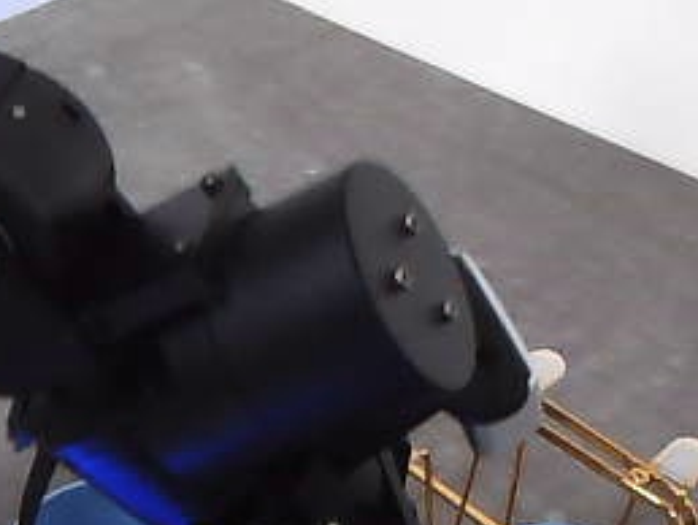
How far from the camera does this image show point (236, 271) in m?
0.285

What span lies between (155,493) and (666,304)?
22.54 inches

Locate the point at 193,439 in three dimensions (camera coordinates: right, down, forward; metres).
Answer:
(-0.038, 0.043, 0.295)

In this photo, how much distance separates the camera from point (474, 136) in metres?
0.976

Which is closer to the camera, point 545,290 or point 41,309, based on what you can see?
point 41,309

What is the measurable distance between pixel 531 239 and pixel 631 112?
0.537 feet

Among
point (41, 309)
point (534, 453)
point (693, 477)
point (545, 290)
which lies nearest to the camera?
point (41, 309)

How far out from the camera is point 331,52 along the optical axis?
1.072 m

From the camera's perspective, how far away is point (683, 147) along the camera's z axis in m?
0.949

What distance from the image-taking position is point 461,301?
31.3cm

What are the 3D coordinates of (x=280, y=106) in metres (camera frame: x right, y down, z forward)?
(-0.056, -0.125, 0.994)

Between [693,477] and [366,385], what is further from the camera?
[693,477]

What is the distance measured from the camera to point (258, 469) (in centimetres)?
30.2

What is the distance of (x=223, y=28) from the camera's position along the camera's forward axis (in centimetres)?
109.3

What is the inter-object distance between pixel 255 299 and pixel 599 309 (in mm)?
562

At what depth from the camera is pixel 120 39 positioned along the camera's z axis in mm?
1069

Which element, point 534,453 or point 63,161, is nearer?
point 63,161

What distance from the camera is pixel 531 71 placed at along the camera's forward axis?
100.6 centimetres

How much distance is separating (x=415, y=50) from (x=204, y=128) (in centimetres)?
21.6

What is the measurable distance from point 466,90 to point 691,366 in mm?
357

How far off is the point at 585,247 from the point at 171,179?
304mm

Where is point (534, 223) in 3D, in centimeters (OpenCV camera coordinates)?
(13.3, -2.8, 88.4)

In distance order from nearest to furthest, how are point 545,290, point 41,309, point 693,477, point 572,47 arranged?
point 41,309 < point 693,477 < point 545,290 < point 572,47
